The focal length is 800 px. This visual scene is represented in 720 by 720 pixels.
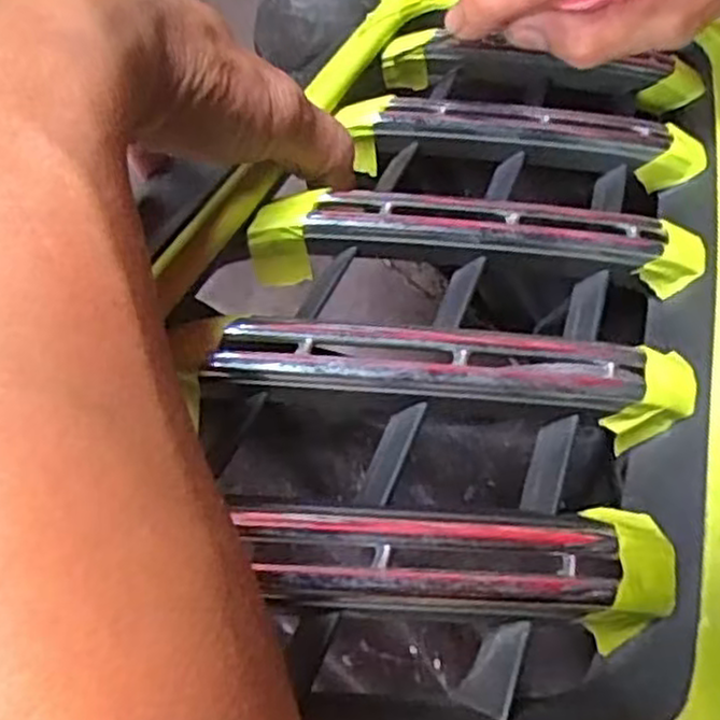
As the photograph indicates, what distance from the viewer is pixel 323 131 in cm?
24.7

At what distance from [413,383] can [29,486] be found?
0.126 metres

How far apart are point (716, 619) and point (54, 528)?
156 mm

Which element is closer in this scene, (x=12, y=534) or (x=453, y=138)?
(x=12, y=534)

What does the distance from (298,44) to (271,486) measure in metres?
0.223

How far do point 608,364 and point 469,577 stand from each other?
0.079 meters

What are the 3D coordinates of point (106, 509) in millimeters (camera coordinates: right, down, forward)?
(-33, 19, 103)

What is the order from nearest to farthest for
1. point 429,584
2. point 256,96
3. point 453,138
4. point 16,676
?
point 16,676
point 429,584
point 256,96
point 453,138

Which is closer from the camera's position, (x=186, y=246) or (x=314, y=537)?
(x=314, y=537)

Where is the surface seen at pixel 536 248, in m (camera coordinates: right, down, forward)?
(0.055, -0.035, 0.251)

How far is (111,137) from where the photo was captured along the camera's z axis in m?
0.151

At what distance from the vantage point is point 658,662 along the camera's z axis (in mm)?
193

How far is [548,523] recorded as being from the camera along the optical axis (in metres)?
0.199

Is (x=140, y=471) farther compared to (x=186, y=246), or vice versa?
(x=186, y=246)

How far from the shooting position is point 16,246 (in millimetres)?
124

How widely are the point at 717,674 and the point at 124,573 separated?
0.143 metres

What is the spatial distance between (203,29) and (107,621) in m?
0.163

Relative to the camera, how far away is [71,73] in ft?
0.505

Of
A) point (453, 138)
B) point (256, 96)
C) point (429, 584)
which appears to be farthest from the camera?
point (453, 138)

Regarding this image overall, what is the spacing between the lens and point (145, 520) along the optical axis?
0.106 meters

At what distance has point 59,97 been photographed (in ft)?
0.486

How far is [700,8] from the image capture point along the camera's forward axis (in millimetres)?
273

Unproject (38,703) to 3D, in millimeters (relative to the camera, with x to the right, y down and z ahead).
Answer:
(-33, 35, 84)
